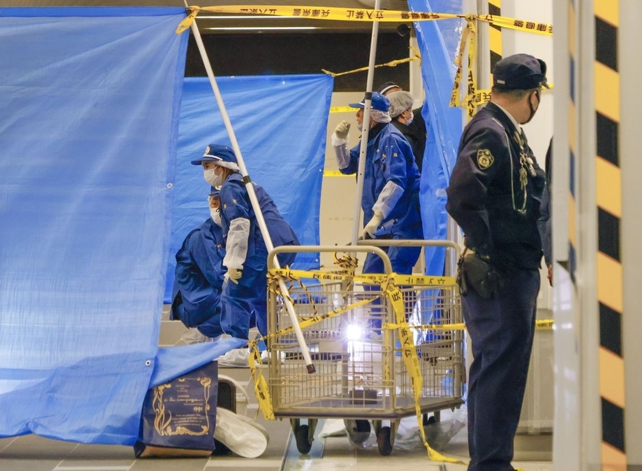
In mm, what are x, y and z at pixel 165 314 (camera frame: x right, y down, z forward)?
(-1745, 890, 21594)

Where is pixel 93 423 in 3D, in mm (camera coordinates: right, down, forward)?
(-1187, 979, 10031)

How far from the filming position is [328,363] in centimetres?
991

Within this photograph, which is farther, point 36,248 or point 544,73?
point 36,248

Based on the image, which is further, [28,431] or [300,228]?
[300,228]

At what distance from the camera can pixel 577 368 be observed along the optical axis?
14.5 feet

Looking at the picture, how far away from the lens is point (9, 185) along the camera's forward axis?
10820mm

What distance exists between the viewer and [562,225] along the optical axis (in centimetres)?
464

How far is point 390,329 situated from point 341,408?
1.56 ft

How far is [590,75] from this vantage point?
173 inches

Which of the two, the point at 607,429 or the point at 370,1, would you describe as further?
the point at 370,1

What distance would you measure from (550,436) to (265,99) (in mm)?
9359

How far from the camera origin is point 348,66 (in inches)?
1221

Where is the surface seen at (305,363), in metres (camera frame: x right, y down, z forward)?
(-0.08, 0.65, 9.84)

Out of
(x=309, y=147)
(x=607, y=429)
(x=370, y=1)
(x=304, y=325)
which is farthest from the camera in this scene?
(x=370, y=1)

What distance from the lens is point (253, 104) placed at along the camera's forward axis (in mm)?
18734

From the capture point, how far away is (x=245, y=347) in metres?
16.1

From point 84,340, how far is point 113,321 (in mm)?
190

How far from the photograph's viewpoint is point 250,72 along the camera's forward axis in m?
31.4

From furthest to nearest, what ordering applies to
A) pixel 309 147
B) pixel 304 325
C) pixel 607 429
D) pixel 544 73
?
pixel 309 147, pixel 304 325, pixel 544 73, pixel 607 429

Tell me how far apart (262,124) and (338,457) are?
888cm

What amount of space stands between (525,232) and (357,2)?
1847cm

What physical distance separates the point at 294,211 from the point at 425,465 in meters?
8.93
